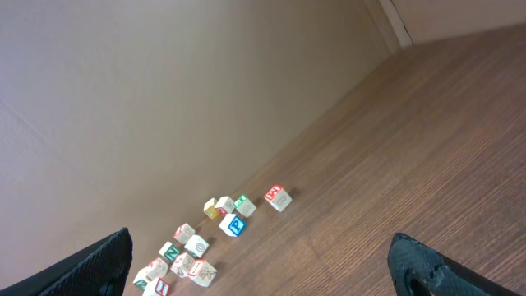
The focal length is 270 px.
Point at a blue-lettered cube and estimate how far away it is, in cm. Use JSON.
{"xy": [233, 224], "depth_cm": 48.9}
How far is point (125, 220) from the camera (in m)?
0.598
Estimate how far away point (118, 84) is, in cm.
52.9
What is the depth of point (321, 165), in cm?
48.7
